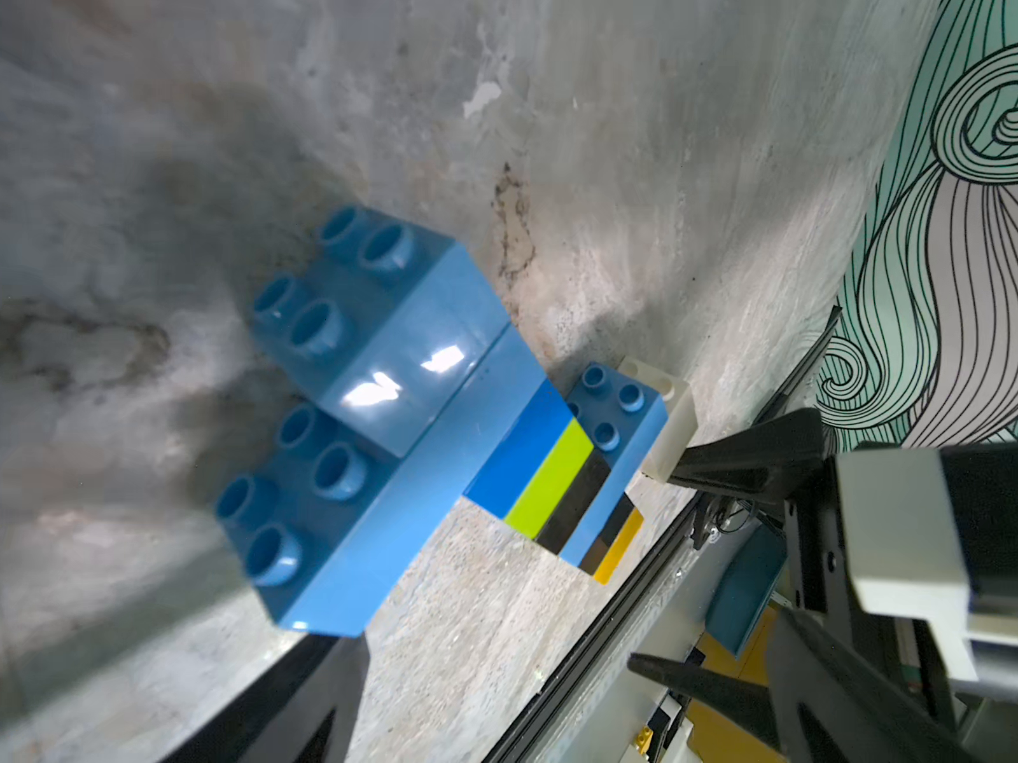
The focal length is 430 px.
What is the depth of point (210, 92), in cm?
6.4
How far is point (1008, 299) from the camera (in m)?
0.494
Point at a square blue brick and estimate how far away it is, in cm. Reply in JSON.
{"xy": [332, 517], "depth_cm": 7.5}
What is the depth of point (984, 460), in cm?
9.9
